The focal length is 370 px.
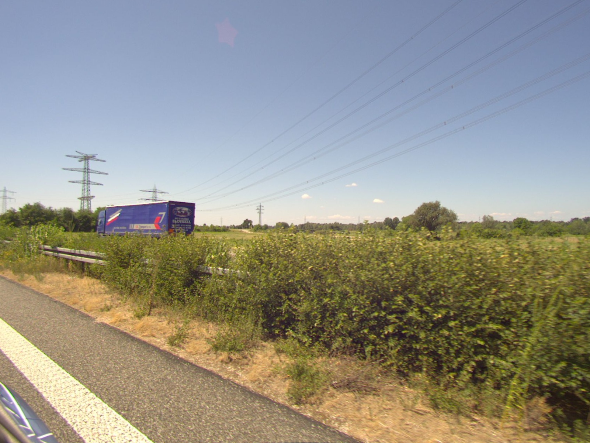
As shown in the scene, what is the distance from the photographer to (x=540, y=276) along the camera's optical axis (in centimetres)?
282

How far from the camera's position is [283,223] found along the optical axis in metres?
5.05

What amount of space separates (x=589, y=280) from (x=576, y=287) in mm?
98

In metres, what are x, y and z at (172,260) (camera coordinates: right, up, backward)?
(-2.33, -0.71, -7.08)

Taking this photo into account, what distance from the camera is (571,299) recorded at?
238cm

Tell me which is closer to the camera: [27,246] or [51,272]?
[51,272]

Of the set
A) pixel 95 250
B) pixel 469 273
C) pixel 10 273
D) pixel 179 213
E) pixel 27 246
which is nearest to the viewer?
pixel 469 273

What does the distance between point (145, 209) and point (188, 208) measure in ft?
21.2

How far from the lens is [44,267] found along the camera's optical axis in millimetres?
11442

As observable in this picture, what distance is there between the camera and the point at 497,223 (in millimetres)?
3443

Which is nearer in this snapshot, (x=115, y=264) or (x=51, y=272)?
(x=115, y=264)

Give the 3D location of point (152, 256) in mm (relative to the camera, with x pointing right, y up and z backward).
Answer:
(-3014, -710, -7900)

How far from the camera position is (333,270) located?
14.7m

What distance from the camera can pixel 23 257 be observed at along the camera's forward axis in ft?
43.7

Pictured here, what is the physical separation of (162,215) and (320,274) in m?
23.2

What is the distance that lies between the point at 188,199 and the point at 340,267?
1801 cm

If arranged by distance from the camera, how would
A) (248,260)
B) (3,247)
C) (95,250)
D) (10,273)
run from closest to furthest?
(248,260)
(95,250)
(10,273)
(3,247)

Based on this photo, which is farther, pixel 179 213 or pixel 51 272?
pixel 179 213

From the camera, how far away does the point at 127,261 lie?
822 cm

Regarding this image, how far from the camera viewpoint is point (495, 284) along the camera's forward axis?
315 centimetres

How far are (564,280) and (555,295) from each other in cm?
15

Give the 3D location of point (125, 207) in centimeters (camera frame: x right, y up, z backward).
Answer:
(-1696, 136, -3755)

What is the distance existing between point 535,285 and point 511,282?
174 millimetres
